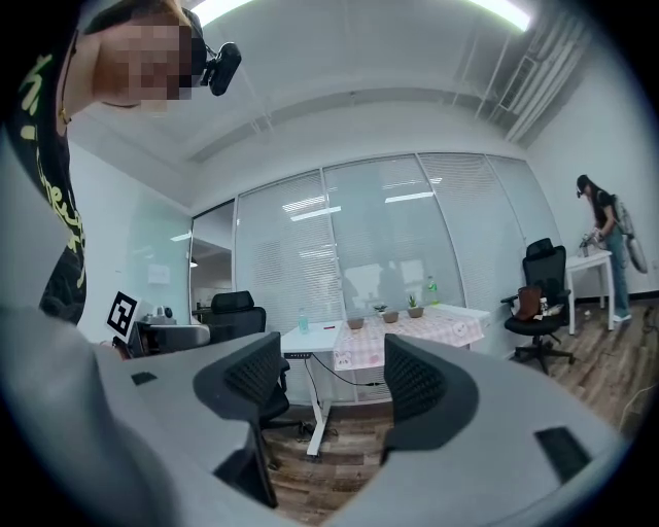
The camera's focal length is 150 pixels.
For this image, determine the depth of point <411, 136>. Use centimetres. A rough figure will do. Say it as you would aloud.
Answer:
One hundred forty-seven centimetres
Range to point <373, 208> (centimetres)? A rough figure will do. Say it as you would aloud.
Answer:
One hundred forty-one centimetres
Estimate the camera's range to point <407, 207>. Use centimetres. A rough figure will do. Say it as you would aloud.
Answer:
One hundred thirty-six centimetres
